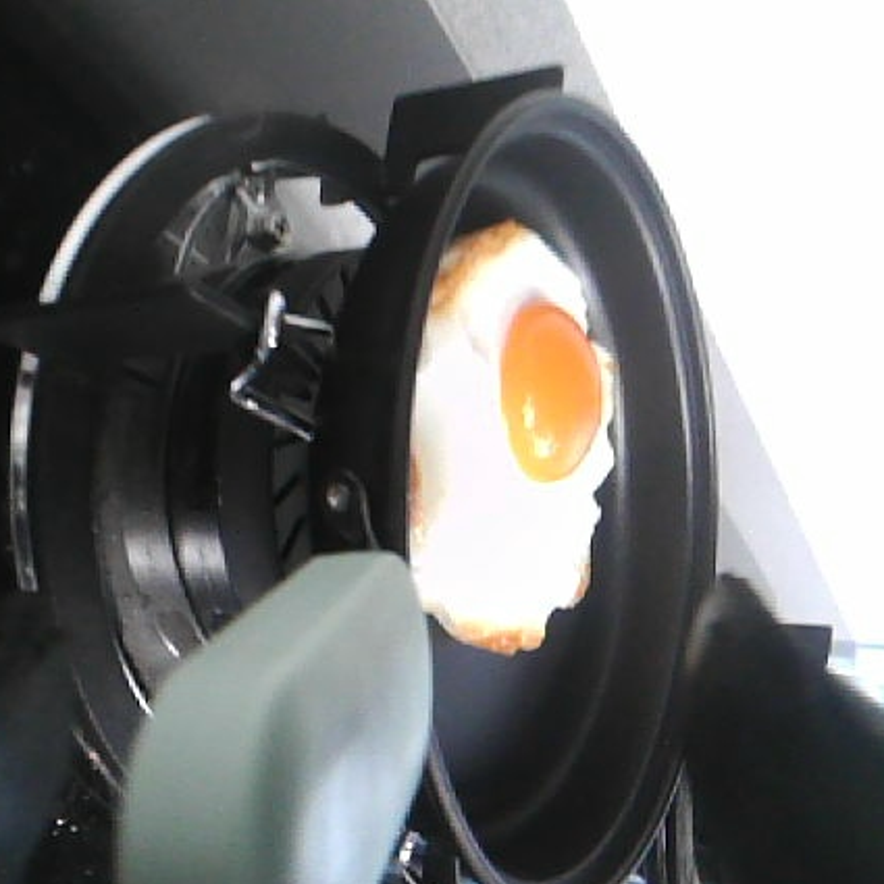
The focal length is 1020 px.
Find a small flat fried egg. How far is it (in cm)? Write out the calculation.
Pixel: (514, 433)
Edge pixels: (507, 654), (518, 223)
Span in the image = √((518 - 507)² + (654 - 223)²) = 431 px
True span ≈ 9.7 cm
Distance from the camera = focal length · true span / span in the image = 1020 · 9.7 / 431 = 23.0 cm
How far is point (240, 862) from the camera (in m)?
0.075
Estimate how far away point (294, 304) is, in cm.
21.5
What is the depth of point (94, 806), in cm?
20.7
